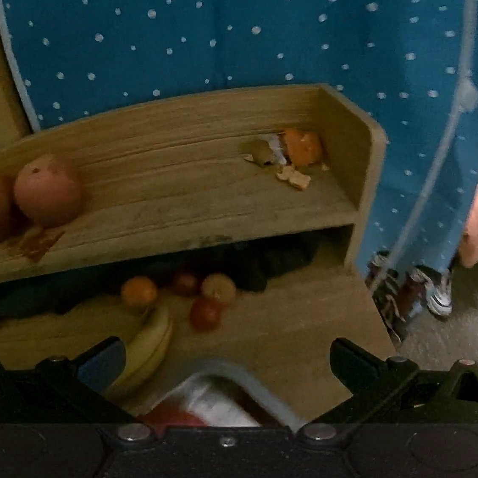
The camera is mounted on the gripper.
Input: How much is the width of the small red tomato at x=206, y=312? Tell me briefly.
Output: Somewhere near 25 mm.
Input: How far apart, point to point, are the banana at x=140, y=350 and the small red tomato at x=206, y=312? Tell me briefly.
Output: Close to 62 mm.
